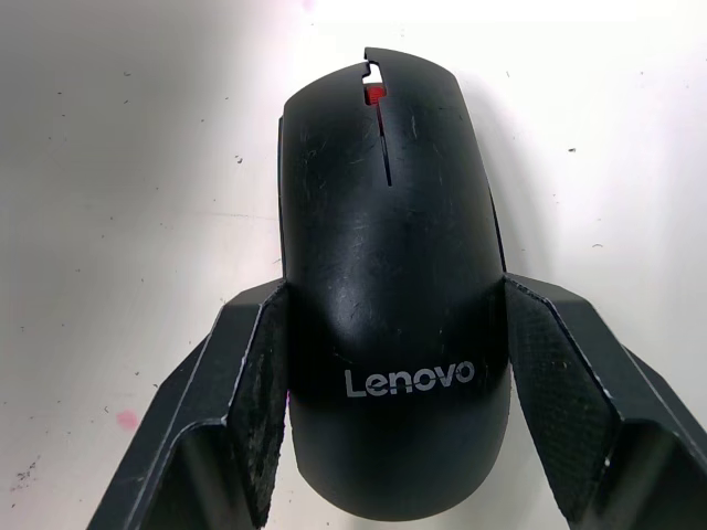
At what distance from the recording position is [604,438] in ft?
0.190

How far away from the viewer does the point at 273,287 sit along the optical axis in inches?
3.62

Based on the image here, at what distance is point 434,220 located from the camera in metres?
0.093

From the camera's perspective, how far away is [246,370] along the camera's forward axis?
0.205 ft

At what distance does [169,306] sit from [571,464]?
11.7 cm

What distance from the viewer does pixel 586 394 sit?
0.061 m

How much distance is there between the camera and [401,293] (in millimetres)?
86

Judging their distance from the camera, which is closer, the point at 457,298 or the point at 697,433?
the point at 697,433

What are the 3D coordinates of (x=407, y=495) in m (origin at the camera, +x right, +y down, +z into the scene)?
(0.011, 0.046, 0.084)

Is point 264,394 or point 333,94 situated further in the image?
point 333,94

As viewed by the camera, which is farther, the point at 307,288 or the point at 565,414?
the point at 307,288

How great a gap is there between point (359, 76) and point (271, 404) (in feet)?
0.263

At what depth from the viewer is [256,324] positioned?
71mm

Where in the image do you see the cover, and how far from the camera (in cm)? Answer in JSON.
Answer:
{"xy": [387, 276], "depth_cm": 8.7}

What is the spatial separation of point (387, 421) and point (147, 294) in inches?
3.66

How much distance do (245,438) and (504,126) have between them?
128 mm

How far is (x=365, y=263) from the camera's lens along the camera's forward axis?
0.089 m

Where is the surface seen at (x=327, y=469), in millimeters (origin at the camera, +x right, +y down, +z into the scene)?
(-5, 42, 87)
